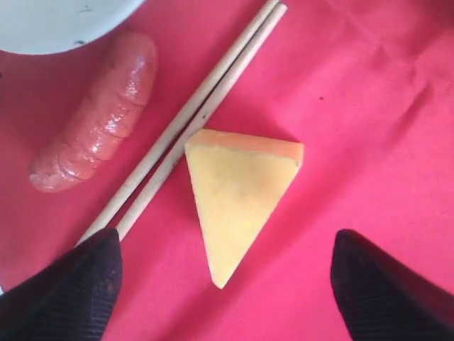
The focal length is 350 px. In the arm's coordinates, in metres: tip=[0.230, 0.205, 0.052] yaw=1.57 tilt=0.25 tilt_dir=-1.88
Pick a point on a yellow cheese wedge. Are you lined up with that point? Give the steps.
Yellow cheese wedge: at (242, 173)
Where the gripper would land: (241, 211)
Offset right in the image: about -0.001 m
Offset up in the image: about 0.017 m
Image right, in the arm's axes = (cos(yaw), sin(yaw)) = (cos(1.57), sin(1.57)) = (0.001, 1.000)
Image up, in the arm's axes = (-sin(yaw), cos(yaw)) = (-1.000, 0.001)
Move = offset right * image right + offset up * image up = -0.001 * (0.001, 1.000) + 0.017 * (-1.000, 0.001) = (-0.017, -0.001) m
Target = tip + move = (0.230, 0.205) + (-0.017, -0.001) = (0.213, 0.204) m
Length of the move = sqrt((-0.017)^2 + (-0.001)^2) = 0.017 m
Lined up (within 0.02 m)? 0.017 < 0.02, so yes
